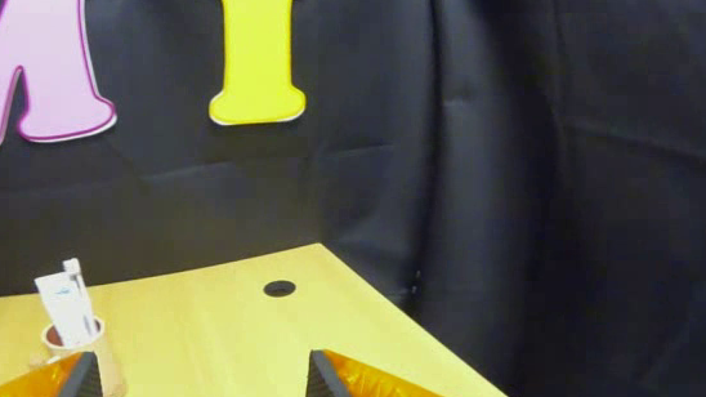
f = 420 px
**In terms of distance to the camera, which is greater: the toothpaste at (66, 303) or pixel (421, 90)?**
Pixel (421, 90).

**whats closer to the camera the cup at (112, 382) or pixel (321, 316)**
The cup at (112, 382).

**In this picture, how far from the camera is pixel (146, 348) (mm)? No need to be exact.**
493 millimeters.

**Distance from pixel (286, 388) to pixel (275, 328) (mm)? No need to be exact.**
136 millimeters.

